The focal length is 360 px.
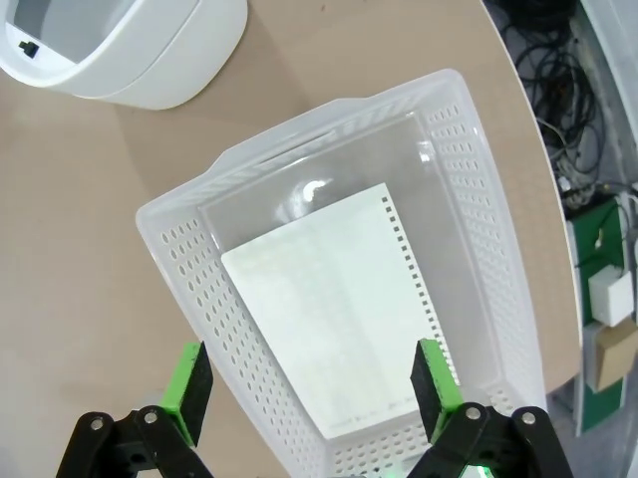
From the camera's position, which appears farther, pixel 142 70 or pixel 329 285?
pixel 329 285

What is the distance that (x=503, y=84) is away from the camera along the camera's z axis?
0.245 meters

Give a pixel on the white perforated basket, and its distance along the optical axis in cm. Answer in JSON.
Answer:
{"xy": [478, 179], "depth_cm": 20.9}

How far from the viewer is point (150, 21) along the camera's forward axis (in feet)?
0.433

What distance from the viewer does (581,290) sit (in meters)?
1.078

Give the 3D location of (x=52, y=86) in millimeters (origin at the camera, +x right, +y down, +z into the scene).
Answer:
(-129, -79, 129)

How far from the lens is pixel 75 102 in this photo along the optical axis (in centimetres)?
25.7

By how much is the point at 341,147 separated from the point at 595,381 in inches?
57.04

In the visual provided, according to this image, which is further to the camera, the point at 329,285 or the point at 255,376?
the point at 329,285

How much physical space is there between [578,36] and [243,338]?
1.576 meters

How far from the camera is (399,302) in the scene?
0.289 metres

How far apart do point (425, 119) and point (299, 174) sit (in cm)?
10.4

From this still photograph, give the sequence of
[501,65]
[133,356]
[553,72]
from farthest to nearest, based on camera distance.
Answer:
[553,72] → [133,356] → [501,65]

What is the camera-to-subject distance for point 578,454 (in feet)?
4.503

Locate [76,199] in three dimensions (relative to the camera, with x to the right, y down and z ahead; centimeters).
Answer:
(-22.2, -4.4, 27.8)

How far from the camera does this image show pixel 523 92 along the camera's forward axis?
24.5 centimetres

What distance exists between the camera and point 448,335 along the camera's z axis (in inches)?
11.66

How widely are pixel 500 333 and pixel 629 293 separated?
1170 millimetres
